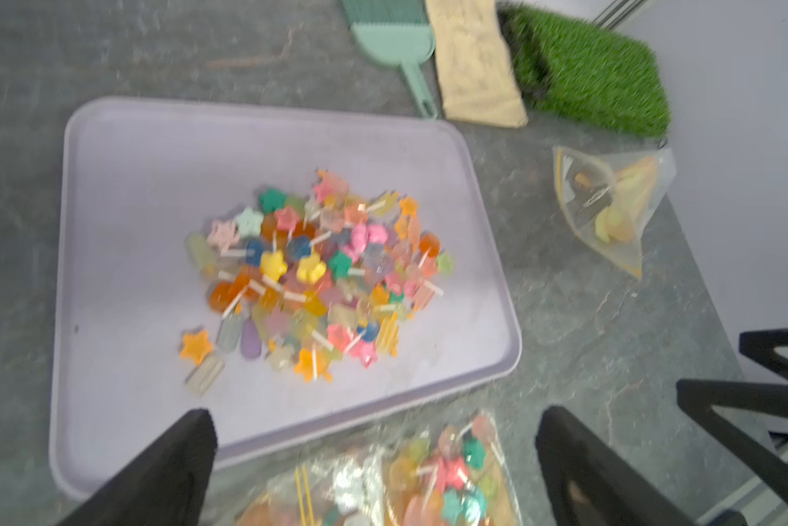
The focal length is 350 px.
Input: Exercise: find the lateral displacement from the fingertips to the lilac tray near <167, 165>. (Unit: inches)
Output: left 6.6
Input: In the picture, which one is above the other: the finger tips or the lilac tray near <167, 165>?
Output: the lilac tray near <167, 165>
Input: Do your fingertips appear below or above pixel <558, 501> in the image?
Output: above
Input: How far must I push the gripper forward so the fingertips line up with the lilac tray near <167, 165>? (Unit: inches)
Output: 8.8
